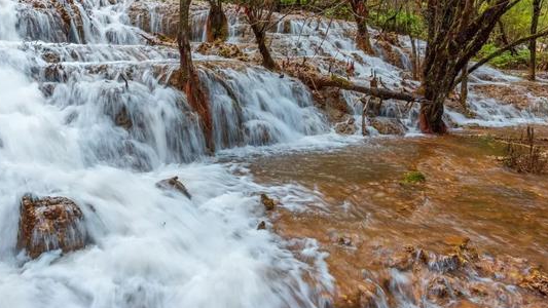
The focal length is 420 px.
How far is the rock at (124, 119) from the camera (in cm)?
562.1
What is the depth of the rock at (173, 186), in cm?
413.7
